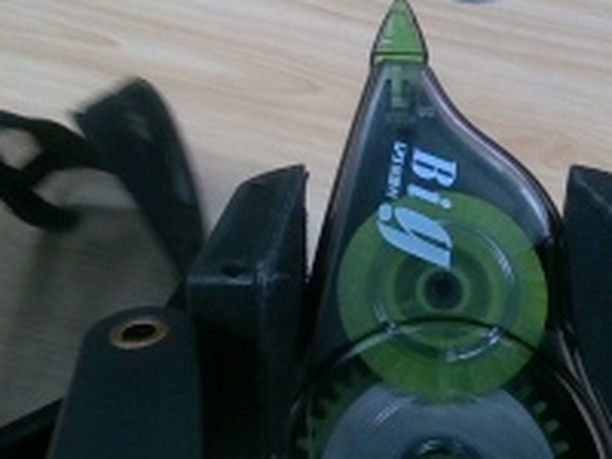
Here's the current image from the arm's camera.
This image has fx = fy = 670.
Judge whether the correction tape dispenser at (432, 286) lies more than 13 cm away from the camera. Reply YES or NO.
NO
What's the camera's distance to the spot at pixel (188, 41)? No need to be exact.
Close to 31 cm.
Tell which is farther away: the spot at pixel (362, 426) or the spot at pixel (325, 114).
Looks like the spot at pixel (325, 114).
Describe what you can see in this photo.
A see-through, dark-tinted correction tape dispenser with a green tip and a green wheel inside sits between two dark gripper fingers. A black strap-like item and a dark piece with a metal-ringed hole are on the left. The surface behind them looks like light wood.
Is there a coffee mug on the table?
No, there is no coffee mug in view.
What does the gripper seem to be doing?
Gripping or reaching for a correction tape dispenser.
